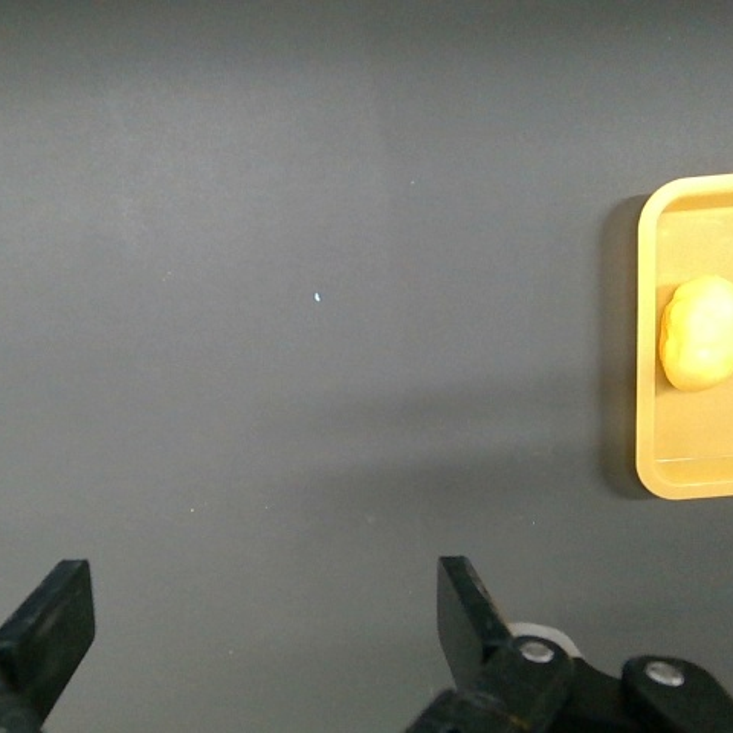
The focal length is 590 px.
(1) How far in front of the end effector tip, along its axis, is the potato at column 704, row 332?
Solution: 295 mm
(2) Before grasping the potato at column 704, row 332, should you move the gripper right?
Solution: Yes
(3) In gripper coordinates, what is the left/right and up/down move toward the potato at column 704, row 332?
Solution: 318 mm to the right and 68 mm up
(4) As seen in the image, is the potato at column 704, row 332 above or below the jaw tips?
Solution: Above
